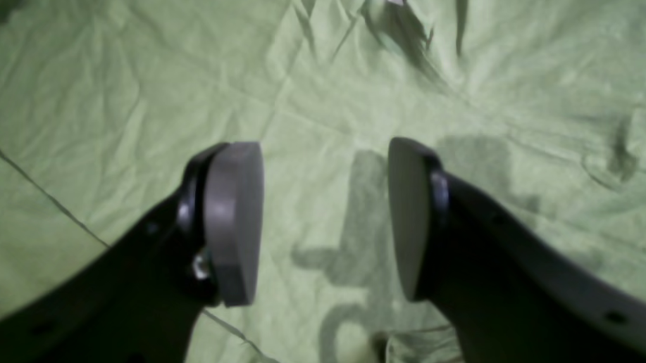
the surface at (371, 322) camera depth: 0.239m
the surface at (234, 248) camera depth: 0.086m
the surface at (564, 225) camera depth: 0.235m
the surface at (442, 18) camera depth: 0.273m
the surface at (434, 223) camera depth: 0.086m
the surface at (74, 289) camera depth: 0.063m
